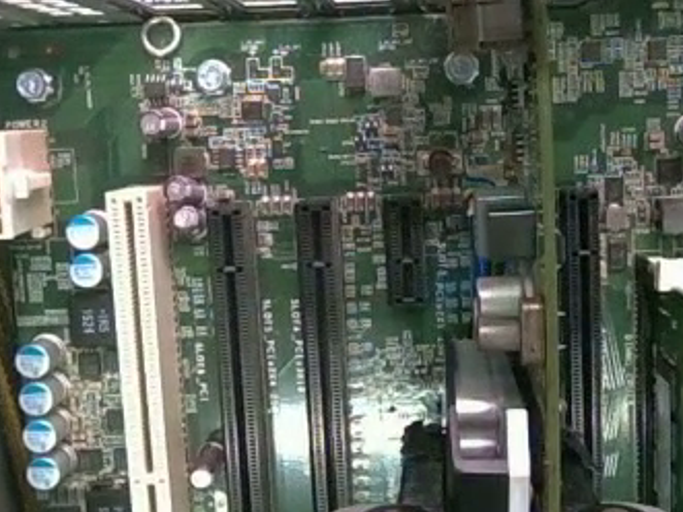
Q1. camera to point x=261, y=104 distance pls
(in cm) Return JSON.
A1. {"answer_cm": 19.3}

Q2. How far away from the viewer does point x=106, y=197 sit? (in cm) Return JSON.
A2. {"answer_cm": 18.6}

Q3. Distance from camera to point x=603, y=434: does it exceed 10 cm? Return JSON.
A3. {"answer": true}

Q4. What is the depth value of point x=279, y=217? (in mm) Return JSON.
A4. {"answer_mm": 198}

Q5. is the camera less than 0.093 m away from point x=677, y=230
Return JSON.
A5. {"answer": false}

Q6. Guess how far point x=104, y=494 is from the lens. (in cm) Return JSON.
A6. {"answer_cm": 20.8}

